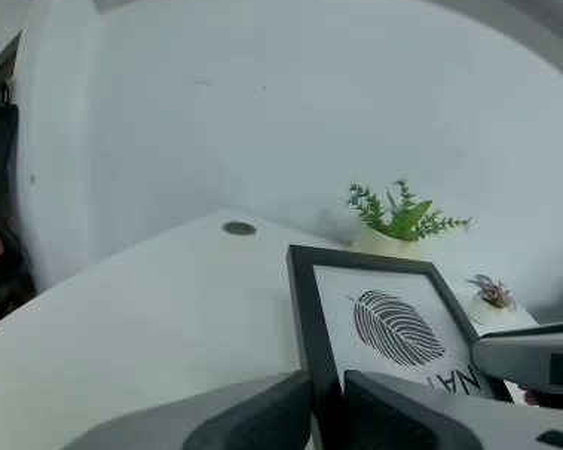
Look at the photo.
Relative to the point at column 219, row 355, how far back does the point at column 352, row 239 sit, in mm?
Approximately 309 millimetres.
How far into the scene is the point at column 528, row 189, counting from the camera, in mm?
Depth: 320 millimetres.
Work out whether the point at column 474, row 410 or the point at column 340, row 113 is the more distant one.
I think the point at column 340, row 113.
